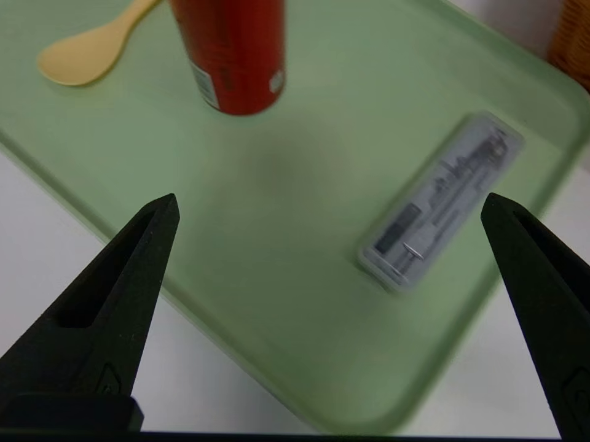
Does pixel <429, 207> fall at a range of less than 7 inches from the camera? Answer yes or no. No
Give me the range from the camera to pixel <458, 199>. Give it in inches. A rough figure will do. 9 inches
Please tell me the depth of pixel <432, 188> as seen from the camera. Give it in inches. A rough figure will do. 9 inches
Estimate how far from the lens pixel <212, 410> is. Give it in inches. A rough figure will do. 8 inches
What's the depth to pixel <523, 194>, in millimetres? 246 millimetres
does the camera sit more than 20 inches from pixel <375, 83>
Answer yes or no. No
